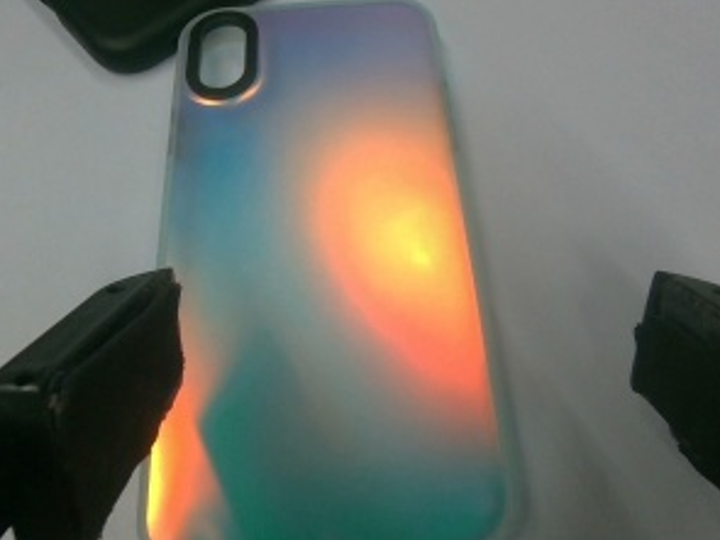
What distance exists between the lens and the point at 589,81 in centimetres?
15.3

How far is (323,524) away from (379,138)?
0.091 metres

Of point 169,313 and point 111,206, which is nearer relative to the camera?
point 169,313

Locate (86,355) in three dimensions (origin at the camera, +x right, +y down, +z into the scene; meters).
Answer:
(-0.034, 0.010, 0.064)

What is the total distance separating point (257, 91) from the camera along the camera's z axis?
14.1 cm

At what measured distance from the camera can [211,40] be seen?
0.149 metres

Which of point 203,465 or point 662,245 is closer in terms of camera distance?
point 203,465

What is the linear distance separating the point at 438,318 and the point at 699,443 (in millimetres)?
55

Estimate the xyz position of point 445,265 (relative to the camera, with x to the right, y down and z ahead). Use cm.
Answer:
(2.0, -0.1, 12.4)

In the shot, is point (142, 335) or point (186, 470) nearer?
point (142, 335)

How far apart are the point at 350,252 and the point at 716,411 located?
7.7 cm

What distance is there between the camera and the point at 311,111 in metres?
0.139

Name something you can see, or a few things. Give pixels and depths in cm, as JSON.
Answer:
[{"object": "case", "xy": [338, 279], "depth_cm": 12.3}]

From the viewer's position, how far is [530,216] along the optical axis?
0.136 m

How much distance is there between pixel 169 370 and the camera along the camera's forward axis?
0.083 m

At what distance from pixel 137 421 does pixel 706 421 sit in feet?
0.263

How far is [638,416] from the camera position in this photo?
11.7 cm

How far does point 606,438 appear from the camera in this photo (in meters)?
0.115
